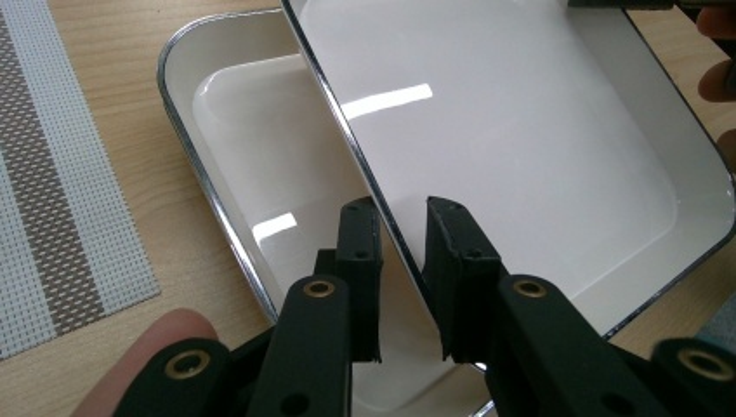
[INFO] the spot at (493, 165) distance from viewpoint: 0.150 m
[INFO] range to the spot at (537, 325): 0.060 m
[INFO] the spot at (2, 235) → the top tray at (521, 138) length: 0.183 m
[INFO] the top tray at (521, 138)-the spot at (66, 167) closer to camera: The spot at (66, 167)
